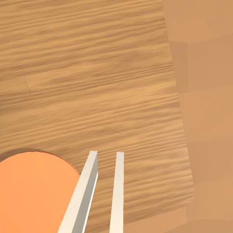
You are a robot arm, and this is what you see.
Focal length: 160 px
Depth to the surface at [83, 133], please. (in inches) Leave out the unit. 6.7
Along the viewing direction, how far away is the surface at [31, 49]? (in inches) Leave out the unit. 6.1
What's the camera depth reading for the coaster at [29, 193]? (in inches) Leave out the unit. 6.6
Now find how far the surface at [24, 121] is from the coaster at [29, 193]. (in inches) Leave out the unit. 3.0
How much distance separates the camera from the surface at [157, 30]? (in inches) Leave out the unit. 6.4
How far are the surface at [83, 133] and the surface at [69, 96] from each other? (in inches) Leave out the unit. 1.6
